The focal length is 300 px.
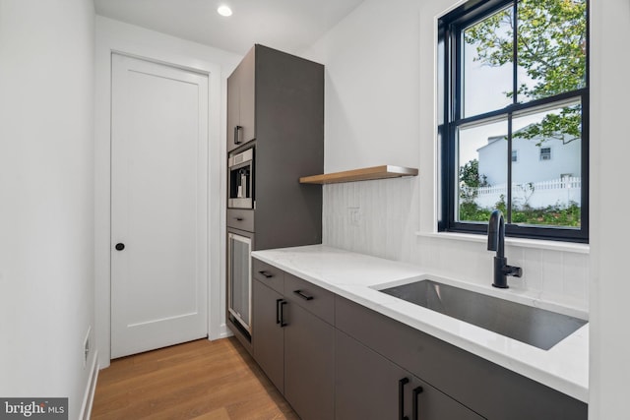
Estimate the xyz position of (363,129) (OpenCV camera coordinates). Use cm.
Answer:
(34, -57, 212)

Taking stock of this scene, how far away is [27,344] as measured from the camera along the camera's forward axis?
0.87m

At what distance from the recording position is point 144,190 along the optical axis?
8.02ft

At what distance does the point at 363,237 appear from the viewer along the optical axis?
2109 millimetres

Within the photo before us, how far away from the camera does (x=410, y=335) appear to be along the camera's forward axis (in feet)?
3.18

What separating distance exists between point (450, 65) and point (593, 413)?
1655mm

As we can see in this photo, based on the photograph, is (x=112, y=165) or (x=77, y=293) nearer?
(x=77, y=293)

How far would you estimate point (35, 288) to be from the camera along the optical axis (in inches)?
37.4

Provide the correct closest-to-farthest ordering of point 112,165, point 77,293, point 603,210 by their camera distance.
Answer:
point 603,210 < point 77,293 < point 112,165

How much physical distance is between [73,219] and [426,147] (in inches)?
72.8

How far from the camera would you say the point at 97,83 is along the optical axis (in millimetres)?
2227

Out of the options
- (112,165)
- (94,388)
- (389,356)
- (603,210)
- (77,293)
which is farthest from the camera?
(112,165)

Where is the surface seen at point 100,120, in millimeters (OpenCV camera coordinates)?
(-1606, -672, 2252)

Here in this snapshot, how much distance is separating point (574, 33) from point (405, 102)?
2.55 feet

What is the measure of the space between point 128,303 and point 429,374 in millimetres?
2378

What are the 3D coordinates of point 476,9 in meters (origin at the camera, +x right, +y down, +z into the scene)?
(0.83, -1.03, 1.54)

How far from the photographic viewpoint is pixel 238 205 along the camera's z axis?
244 cm

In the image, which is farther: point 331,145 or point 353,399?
point 331,145

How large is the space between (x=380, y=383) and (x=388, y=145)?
1360 mm

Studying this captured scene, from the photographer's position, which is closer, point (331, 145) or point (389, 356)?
point (389, 356)

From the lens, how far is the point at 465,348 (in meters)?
0.80

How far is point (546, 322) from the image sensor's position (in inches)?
41.2

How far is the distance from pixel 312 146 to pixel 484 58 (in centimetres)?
128
